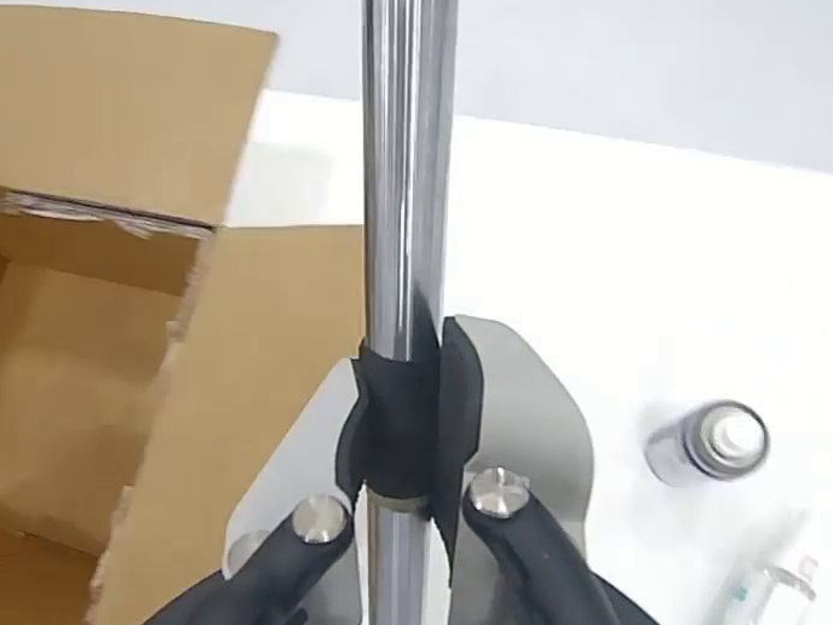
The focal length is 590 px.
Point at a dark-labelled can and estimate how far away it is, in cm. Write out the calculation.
Location: (721, 440)
Opposite edges: (699, 407), (713, 479)
Size in the image = sqrt((713 - 699)**2 + (479 - 407)**2) = 73 px
True size ~ 3.9 cm
Depth = focal length * true size / size in the image = 590 * 3.9 / 73 = 31.5 cm
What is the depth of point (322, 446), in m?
0.104
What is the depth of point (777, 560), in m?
0.374
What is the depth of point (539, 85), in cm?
120.2
